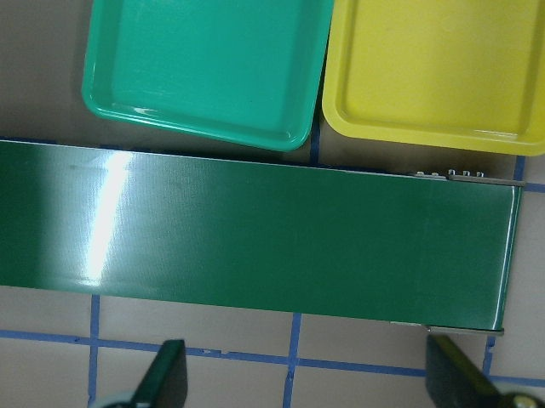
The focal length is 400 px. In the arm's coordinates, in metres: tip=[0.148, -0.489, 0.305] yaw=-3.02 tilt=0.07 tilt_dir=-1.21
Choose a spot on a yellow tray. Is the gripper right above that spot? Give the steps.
Yellow tray: pixel (432, 72)
Where the gripper would land: (291, 250)
Gap right in the picture ≈ 0.162 m
Gap up in the picture ≈ 0.188 m
Picture right, in the arm's axes = (cos(yaw), sin(yaw)) = (cos(-3.02), sin(-3.02)) = (-0.993, -0.121)
Picture up, in the arm's axes = (-sin(yaw), cos(yaw)) = (0.121, -0.993)
Move = gap right · picture right + gap up · picture up = 0.162 · (-0.993, -0.121) + 0.188 · (0.121, -0.993) = (-0.138, -0.206) m
Target = tip + move = (0.148, -0.489) + (-0.138, -0.206) = (0.010, -0.695) m
Length of the move = √((-0.138)² + (-0.206)²) = 0.248 m
Lined up (within 0.02 m)? 0.248 ≥ 0.02, so no
